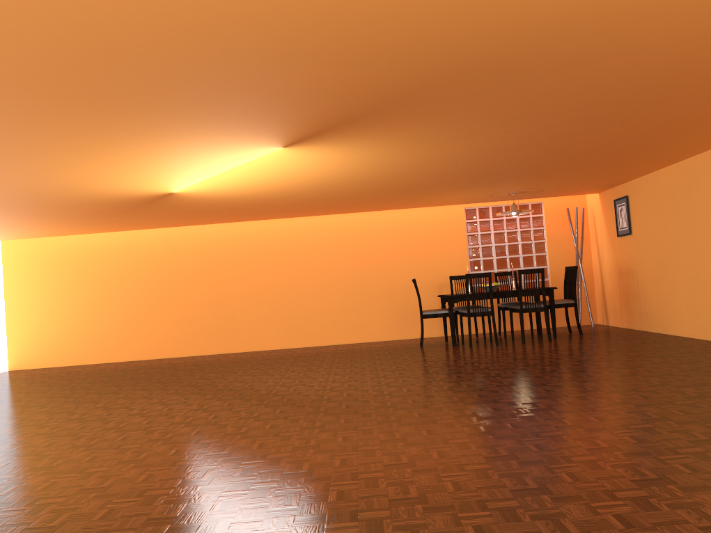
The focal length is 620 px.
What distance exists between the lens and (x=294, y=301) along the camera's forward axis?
27.5 feet

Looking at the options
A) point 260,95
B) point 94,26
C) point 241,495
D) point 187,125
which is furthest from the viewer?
point 187,125

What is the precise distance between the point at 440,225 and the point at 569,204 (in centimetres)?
179

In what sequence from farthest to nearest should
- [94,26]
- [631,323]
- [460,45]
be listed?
[631,323] → [460,45] → [94,26]

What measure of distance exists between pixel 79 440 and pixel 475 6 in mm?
3063

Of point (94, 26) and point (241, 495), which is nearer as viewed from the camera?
point (94, 26)

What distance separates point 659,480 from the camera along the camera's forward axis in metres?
2.12

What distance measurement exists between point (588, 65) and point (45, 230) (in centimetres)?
652

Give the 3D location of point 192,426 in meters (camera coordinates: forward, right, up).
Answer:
(3.67, -0.97, -0.95)

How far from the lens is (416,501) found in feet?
6.91

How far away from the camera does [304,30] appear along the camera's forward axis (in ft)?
7.57

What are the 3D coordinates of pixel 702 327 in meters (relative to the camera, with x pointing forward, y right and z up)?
(5.80, 3.26, -0.57)

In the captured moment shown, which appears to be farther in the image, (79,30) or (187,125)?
(187,125)

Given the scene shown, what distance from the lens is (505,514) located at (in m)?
1.92

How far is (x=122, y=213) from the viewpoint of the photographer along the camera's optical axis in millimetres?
6449

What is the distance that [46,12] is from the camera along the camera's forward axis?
6.60 ft

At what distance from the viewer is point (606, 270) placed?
26.0 feet

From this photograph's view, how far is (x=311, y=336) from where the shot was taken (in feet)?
27.4

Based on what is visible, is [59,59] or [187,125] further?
[187,125]

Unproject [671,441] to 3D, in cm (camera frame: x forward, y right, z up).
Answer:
(257, 132, -73)

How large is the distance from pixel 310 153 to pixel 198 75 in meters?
1.72

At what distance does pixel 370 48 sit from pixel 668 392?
2.60 meters

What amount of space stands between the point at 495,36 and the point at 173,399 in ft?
11.7
